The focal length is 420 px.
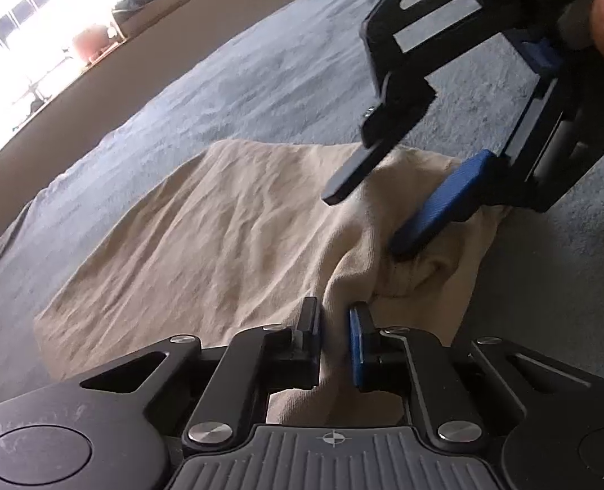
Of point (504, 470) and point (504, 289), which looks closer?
point (504, 470)

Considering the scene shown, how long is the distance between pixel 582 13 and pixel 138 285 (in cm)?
26.7

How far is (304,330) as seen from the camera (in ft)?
0.372

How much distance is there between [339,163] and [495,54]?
7.45 inches

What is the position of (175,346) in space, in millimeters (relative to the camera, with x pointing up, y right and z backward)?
(-24, -30, -97)

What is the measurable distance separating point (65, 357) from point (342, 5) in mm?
665

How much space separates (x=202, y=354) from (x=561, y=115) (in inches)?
6.35

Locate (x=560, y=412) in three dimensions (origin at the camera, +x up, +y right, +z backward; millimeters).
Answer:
(-30, 44, -60)

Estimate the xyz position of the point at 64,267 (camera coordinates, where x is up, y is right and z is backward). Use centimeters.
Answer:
(-3.0, -28.2, -44.9)

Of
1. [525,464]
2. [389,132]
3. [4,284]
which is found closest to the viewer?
[525,464]

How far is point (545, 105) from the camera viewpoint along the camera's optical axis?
0.146 m

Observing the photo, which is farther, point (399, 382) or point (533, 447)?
point (399, 382)

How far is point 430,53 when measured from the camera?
135 mm

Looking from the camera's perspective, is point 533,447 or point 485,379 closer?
point 533,447

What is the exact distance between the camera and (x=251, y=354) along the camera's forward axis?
9.4 centimetres

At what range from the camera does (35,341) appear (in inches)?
14.53

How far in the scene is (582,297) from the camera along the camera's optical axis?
15.5cm

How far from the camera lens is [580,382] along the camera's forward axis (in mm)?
67

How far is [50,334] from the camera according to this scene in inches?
9.65

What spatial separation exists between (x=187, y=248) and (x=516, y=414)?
0.733 feet

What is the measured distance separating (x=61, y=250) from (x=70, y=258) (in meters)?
0.051

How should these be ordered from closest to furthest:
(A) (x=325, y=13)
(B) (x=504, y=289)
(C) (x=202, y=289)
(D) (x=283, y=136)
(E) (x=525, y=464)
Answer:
1. (E) (x=525, y=464)
2. (B) (x=504, y=289)
3. (C) (x=202, y=289)
4. (D) (x=283, y=136)
5. (A) (x=325, y=13)

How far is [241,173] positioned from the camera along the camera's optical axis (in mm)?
300
